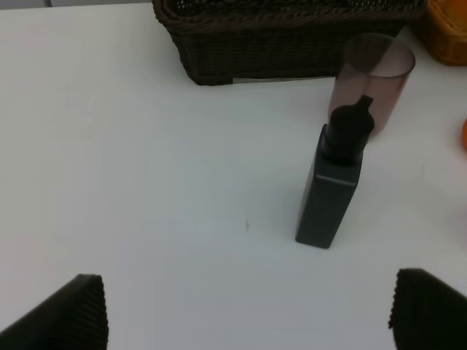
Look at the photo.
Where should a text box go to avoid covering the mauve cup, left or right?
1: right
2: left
2
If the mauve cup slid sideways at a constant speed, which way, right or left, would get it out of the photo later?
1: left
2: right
1
